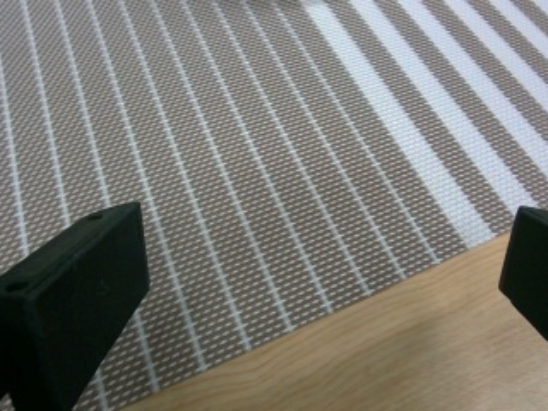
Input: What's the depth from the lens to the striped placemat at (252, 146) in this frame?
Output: 134 millimeters
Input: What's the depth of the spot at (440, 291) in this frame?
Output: 112 millimeters
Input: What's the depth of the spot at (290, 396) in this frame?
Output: 98 millimeters
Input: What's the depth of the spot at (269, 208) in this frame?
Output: 123 millimeters
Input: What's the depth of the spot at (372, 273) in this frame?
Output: 114 millimeters
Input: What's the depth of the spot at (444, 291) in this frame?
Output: 112 millimeters
